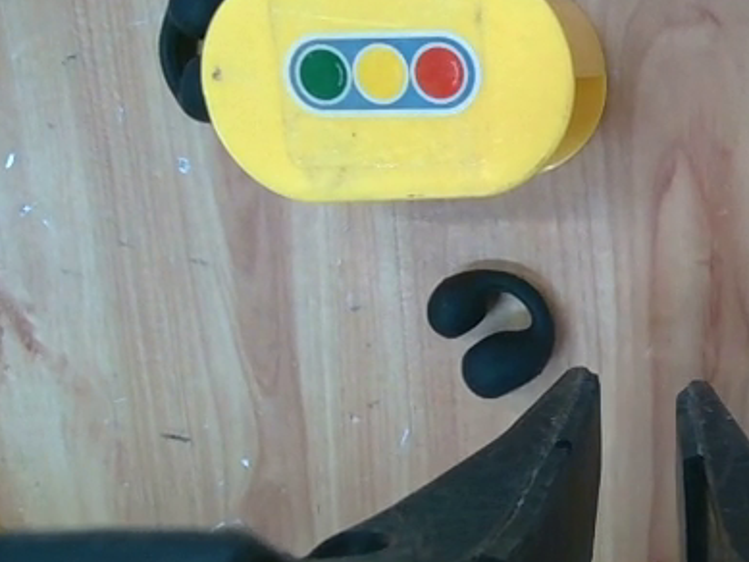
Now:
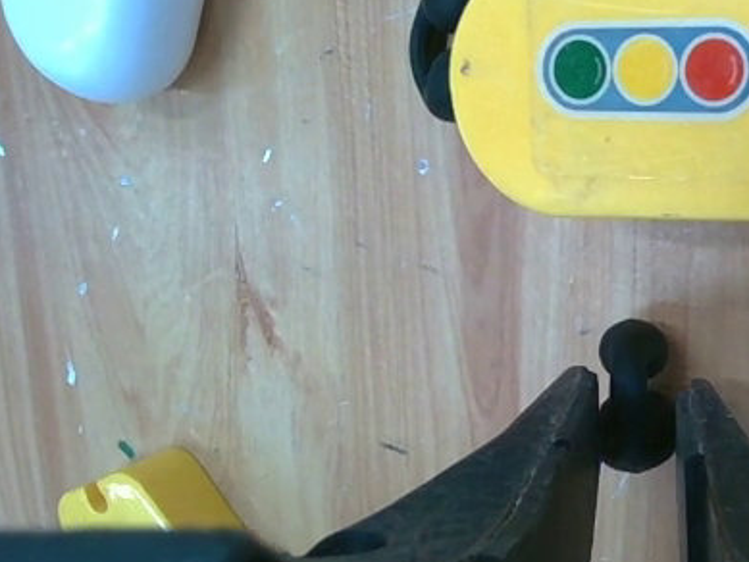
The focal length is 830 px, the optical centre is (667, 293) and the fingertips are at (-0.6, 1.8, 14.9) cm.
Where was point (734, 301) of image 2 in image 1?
[486, 268]
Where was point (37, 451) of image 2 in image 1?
out of view
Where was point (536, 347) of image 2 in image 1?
[311, 326]
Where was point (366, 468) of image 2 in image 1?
[149, 461]
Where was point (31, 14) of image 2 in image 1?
out of view
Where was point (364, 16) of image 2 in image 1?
[108, 22]
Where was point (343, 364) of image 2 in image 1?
[115, 362]
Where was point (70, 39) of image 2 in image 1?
out of view
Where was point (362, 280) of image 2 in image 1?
[129, 277]
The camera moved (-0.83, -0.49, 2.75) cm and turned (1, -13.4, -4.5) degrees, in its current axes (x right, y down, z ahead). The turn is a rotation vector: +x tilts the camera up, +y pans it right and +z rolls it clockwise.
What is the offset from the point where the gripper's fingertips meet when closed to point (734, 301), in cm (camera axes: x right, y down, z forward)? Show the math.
Match in image 1: (486, 268)
Lens distortion: small
Without the rotation = (486, 268) rotated by (-1, 13.4, 4.5) degrees = (685, 277)
Parallax in x = 685 − 734 = -49 px
Pixels from centre = 685 − 667 = 18 px
Depth = (focal length × move right − pixels from centre × move ahead) ÷ parallax = (830 × (-0.83) − 18 × 2.75) ÷ (-49) = (-688.9 − 49.5) ÷ (-49) = -738.4 ÷ (-49) = 15.1 cm
Right of the camera = (x − centre x) × depth ÷ focal length = (734 − 667) × 15.1 ÷ 830 = 1.2 cm
Down from the camera = (y − centre y) × depth ÷ focal length = (301 − 293) × 15.1 ÷ 830 = 0.1 cm
Offset = (right, down, depth) − fingertips = (1.2, 0.1, 15.1) − (-0.6, 1.8, 14.9) = (1.8, -1.7, 0.2) cm
Would closing now pinch that exact spot? maybe
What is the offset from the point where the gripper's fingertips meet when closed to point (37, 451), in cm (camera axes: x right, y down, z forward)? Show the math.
Match in image 1: out of view, so can't triangulate
Depth ≈ 23.1 cm
Right of the camera ≈ -17.8 cm
Down from the camera ≈ 4.4 cm
Offset = (right, down, depth) − fingertips = (-17.8, 4.4, 23.1) − (-0.6, 1.8, 14.9) = (-17.2, 2.6, 8.2) cm
Would closing now pinch that exact spot? no
